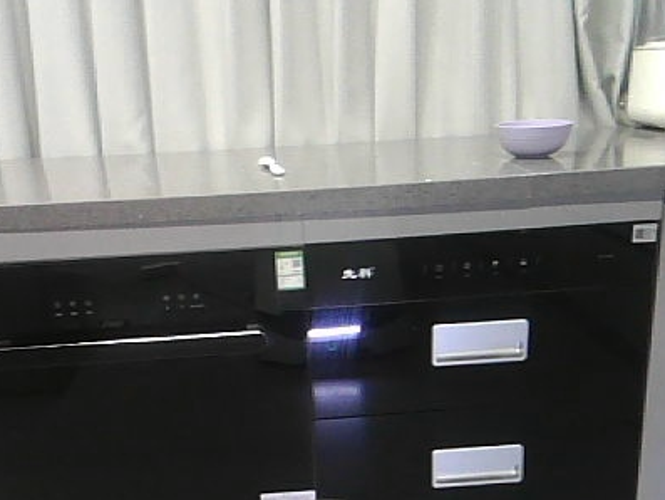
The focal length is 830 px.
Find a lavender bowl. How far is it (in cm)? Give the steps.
Location: (525, 138)
Opposite edges: (500, 138), (567, 138)
Apparent size = 567 − 500 = 67 px
True size ≈ 11.1 cm
Distance = focal length × true size / apparent size = 830 × 11.1 / 67 = 137.5 cm
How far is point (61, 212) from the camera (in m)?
1.264
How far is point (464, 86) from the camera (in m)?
1.875
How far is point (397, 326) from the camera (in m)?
1.398
